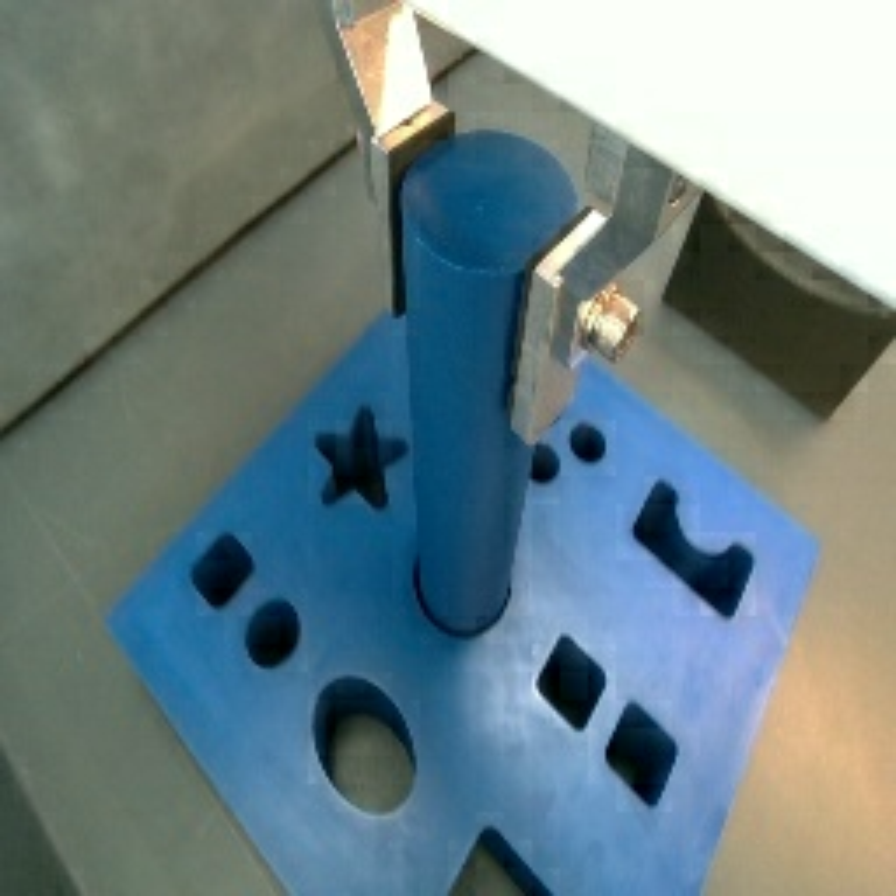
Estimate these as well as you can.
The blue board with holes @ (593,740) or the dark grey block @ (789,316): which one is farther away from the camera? dark grey block
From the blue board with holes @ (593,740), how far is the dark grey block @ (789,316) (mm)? 238
